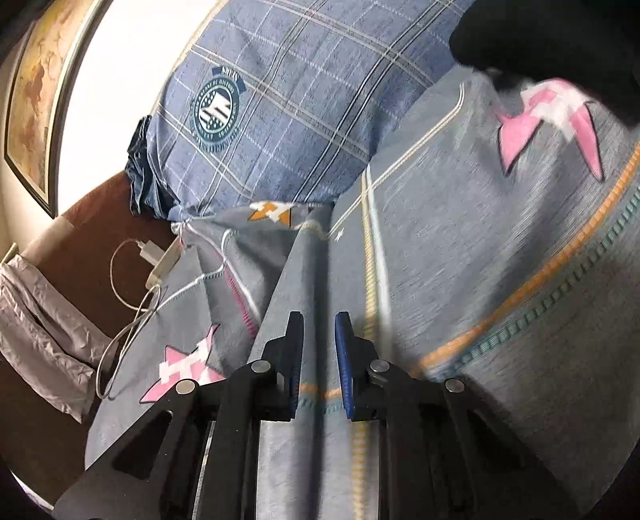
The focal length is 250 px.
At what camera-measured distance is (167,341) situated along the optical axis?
19.0 centimetres

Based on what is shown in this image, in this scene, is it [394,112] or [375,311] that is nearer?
[375,311]

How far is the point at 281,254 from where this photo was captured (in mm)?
267

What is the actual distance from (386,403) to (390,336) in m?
0.049

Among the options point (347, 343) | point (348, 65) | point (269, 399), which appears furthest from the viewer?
point (348, 65)

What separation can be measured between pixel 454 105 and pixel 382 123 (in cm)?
15.3

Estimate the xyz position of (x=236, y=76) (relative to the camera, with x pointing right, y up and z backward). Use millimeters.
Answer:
(-136, 312, -310)

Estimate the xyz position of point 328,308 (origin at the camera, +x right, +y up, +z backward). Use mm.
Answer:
(8, -33, -173)

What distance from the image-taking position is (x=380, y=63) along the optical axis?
0.246m

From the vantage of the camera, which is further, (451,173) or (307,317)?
(307,317)

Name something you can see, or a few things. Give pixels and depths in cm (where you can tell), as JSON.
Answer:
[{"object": "grey patterned bedsheet", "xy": [499, 280], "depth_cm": 6.8}, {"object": "white charger cable", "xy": [111, 272]}]

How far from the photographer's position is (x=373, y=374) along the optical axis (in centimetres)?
7.7

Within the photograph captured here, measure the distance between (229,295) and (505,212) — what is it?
0.737ft

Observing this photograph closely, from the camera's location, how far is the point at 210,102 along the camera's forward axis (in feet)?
1.123

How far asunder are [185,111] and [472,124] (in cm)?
48.2

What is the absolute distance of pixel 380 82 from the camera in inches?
10.20

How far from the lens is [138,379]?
0.160 m

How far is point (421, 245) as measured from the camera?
11.9cm
